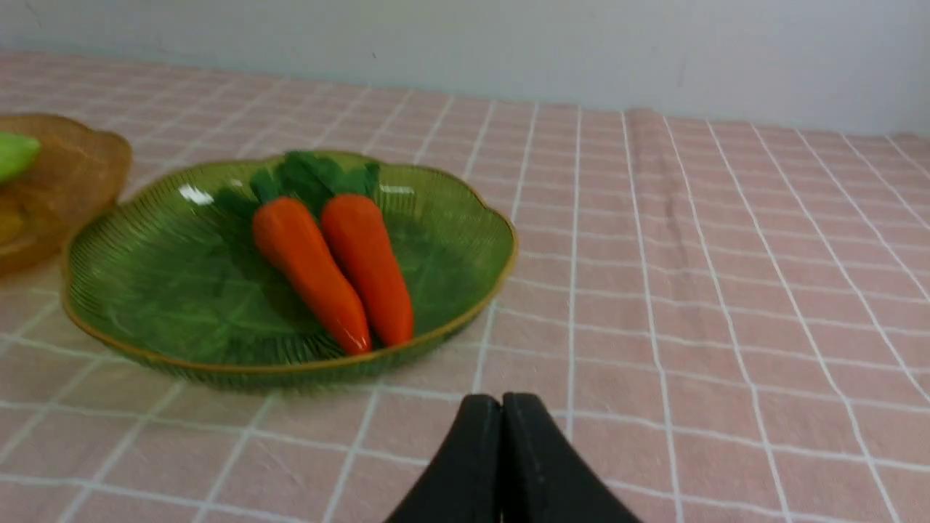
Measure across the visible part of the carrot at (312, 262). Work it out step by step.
Physical span: about 2.8 cm
Endpoints: (288, 279), (329, 251)
Apparent span = sqrt((329 - 288)^2 + (279 - 251)^2) = 50 px
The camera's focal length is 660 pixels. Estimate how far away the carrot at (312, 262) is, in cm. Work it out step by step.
Distance from the camera = focal length * physical span / apparent span = 660 * 2.8 / 50 = 37.0 cm
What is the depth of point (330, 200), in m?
0.421
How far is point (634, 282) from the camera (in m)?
0.440
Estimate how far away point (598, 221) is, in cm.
51.3
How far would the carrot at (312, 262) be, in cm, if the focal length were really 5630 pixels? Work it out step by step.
Distance from the camera = focal length * physical span / apparent span = 5630 * 2.8 / 50 = 315.3 cm
